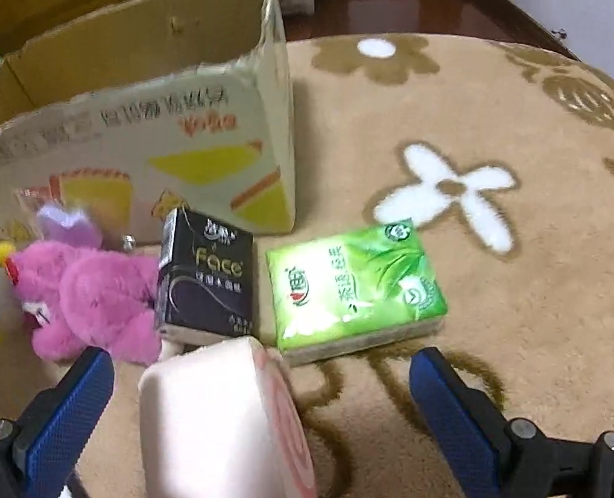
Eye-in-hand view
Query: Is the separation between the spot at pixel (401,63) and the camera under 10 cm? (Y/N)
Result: N
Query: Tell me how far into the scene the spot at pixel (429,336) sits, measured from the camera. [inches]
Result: 6.8
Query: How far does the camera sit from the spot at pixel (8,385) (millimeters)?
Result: 168
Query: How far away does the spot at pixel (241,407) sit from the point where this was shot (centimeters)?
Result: 11.5
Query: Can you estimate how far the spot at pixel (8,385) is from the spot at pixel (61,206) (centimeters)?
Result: 12.4
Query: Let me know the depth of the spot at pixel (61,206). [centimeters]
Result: 17.6
